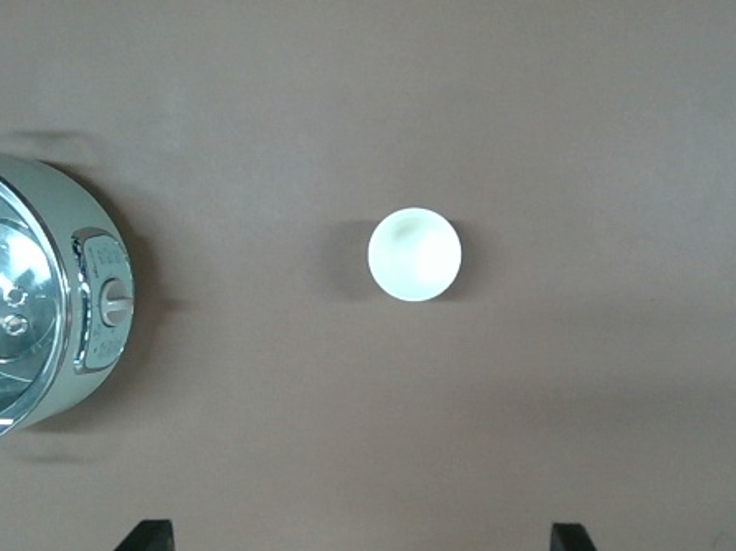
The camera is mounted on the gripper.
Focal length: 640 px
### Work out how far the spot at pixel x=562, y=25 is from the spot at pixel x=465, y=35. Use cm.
9.0 centimeters

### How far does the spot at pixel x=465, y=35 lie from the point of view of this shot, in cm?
59.9 centimeters

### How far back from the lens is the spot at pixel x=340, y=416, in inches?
24.7 inches

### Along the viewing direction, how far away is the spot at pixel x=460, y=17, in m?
0.598 meters

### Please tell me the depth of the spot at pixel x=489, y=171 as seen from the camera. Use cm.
60.5 centimeters

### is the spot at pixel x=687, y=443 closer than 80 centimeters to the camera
Yes

